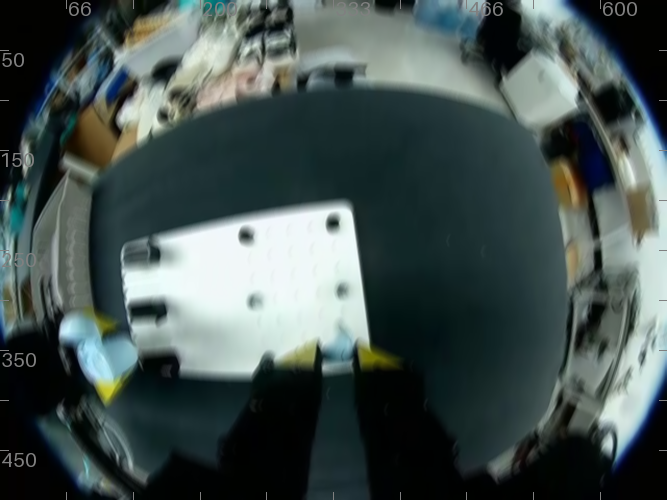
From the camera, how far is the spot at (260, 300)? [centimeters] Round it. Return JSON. {"result_cm": 19}
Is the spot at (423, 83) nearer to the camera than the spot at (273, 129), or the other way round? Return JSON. {"result": "spot at (273, 129)"}
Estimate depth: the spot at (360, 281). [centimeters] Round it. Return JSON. {"result_cm": 20}
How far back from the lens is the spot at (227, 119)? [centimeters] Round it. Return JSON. {"result_cm": 21}
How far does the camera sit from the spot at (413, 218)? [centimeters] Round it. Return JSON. {"result_cm": 21}
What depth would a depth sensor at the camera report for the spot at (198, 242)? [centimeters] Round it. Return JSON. {"result_cm": 19}
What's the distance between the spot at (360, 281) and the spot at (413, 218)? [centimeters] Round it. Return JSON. {"result_cm": 9}
